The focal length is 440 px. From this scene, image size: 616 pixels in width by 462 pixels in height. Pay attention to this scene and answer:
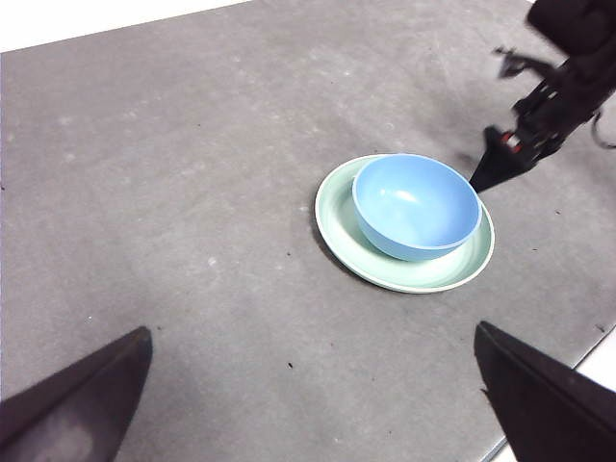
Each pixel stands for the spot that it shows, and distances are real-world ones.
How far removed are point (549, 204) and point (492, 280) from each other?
162 millimetres

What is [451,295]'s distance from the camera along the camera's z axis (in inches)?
17.88

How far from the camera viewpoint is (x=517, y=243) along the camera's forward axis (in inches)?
20.09

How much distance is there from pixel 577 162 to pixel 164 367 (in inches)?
23.36

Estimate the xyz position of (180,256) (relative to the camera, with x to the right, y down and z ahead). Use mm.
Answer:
(-138, 25, 448)

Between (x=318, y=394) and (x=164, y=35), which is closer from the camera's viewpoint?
(x=318, y=394)

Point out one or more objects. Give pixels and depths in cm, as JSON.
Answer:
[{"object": "bowl", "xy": [416, 206], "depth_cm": 51.7}, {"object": "plate", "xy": [337, 206], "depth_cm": 50.6}]

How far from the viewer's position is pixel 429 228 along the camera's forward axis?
501 millimetres

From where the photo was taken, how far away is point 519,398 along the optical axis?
0.323 ft

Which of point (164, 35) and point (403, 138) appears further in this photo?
point (164, 35)

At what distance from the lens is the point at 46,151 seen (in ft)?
1.710

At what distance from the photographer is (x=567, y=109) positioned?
434mm

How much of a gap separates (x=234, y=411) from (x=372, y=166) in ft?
0.935

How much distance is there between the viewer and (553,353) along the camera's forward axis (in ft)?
1.392

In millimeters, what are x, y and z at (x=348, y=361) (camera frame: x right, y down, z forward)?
(30, 118, 397)

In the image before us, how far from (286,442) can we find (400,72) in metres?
0.588

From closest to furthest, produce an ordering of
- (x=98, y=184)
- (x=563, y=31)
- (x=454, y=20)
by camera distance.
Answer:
(x=563, y=31), (x=98, y=184), (x=454, y=20)

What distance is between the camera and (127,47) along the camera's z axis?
67.5 centimetres
